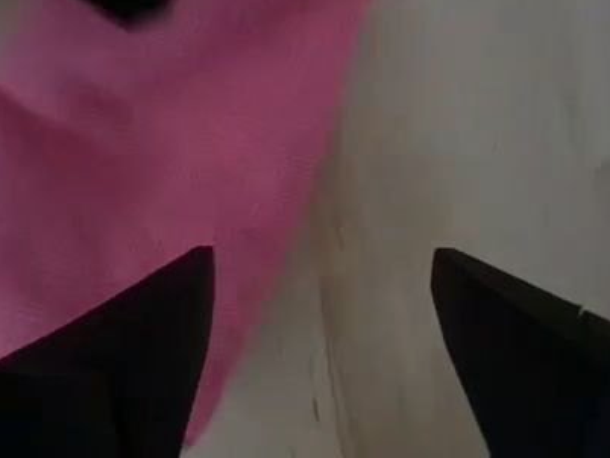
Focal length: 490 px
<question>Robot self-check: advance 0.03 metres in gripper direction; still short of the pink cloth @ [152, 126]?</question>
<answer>yep</answer>
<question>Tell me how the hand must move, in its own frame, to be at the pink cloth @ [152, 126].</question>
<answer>53 millimetres left; 22 millimetres up; 54 millimetres forward</answer>
